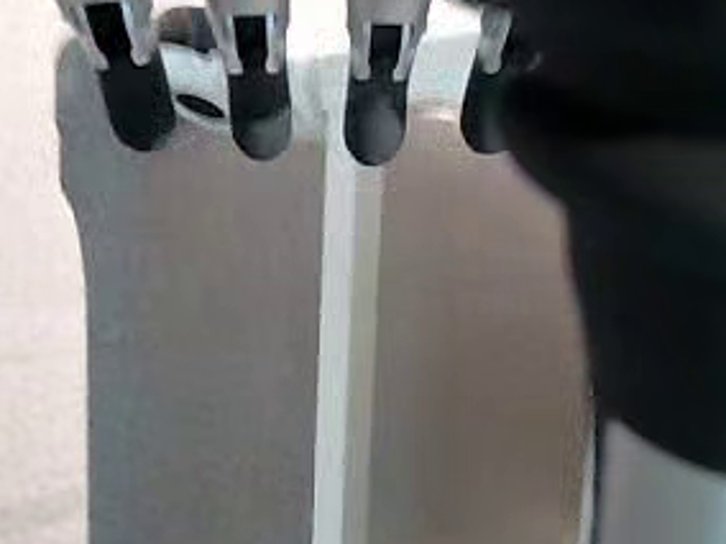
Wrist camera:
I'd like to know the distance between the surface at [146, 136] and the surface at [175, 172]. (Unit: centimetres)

45.4 cm

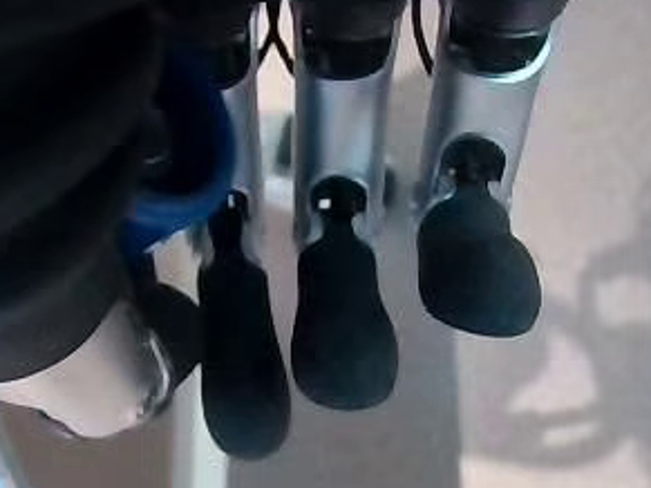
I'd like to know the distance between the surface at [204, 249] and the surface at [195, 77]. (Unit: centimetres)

3.1 cm

